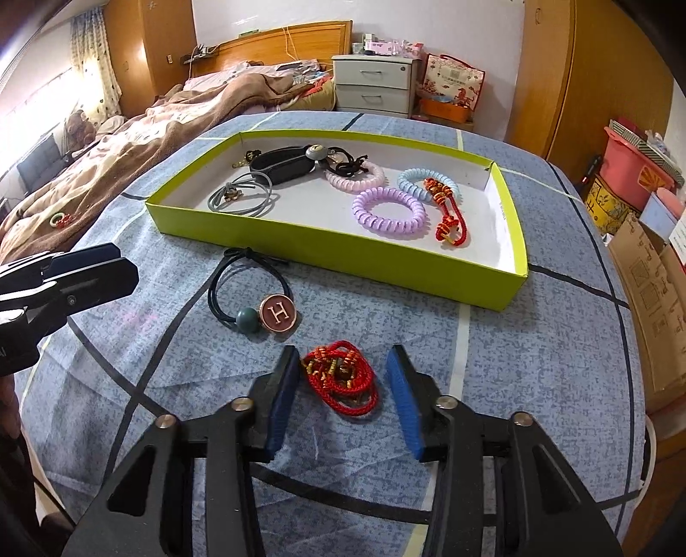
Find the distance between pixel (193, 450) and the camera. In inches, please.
2.4 inches
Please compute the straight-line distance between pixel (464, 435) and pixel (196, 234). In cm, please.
19.9 centimetres
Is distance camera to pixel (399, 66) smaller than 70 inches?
yes
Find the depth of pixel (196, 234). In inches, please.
6.8 inches
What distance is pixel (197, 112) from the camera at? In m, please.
0.838 metres
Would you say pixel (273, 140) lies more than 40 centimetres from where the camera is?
no
